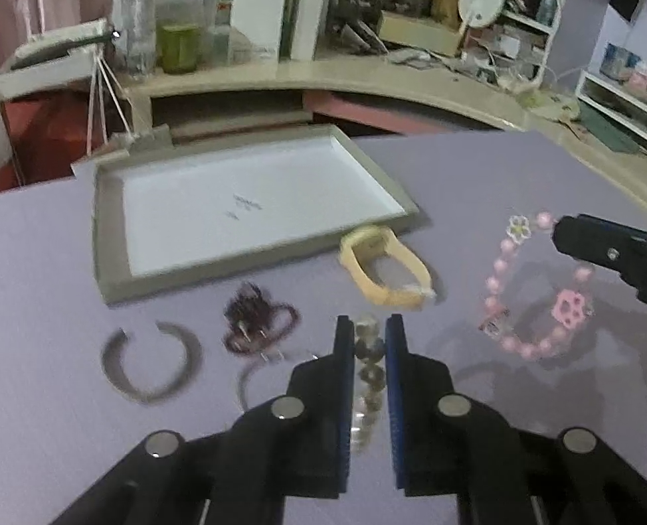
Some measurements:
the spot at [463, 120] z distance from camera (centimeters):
82.1
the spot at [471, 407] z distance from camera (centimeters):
7.6
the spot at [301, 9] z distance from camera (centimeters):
74.5
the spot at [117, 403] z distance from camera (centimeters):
24.2
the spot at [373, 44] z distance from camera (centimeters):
91.2
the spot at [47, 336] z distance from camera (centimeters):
26.7
